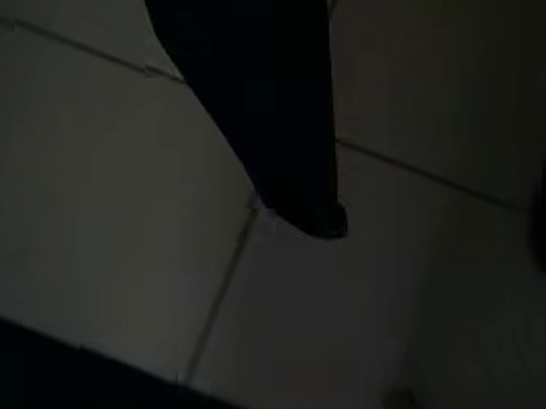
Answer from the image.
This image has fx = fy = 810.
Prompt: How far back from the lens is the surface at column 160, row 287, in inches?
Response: 28.7 in

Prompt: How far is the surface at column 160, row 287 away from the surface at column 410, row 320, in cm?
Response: 22.3 cm

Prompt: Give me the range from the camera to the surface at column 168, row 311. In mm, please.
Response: 724 mm

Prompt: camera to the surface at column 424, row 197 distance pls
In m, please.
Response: 0.682 m

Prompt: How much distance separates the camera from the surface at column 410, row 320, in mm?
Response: 670 mm

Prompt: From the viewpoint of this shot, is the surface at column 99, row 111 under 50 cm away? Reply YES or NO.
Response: NO

